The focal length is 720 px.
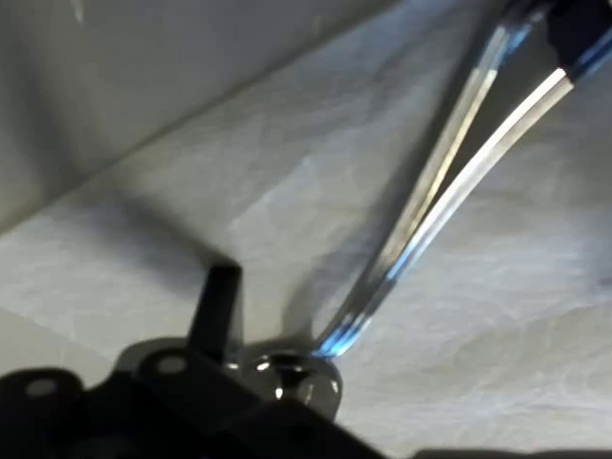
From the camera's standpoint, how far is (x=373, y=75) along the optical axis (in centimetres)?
11.5

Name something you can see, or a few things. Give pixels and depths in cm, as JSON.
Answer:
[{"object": "thin white paper napkin", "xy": [530, 253], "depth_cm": 15.6}]

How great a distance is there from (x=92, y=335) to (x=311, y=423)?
10.5 cm

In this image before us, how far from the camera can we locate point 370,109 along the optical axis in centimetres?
12.1

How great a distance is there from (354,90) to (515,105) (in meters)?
0.027

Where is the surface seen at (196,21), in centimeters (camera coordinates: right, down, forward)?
(-1.6, -3.1, 10.6)

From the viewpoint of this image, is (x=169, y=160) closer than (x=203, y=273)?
Yes

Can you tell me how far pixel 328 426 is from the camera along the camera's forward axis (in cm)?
9.3

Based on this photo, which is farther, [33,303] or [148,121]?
[33,303]

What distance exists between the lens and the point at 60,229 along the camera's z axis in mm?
147

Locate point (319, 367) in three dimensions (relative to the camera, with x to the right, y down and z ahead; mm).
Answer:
(4, 36, 191)

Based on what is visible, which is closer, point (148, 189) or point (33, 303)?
point (148, 189)

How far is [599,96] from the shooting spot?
119 mm

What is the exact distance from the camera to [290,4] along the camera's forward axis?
104 millimetres

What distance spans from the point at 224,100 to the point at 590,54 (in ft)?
0.189

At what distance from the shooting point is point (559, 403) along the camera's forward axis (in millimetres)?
220

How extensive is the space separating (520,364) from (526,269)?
0.158 ft

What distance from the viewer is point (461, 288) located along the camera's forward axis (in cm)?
16.6
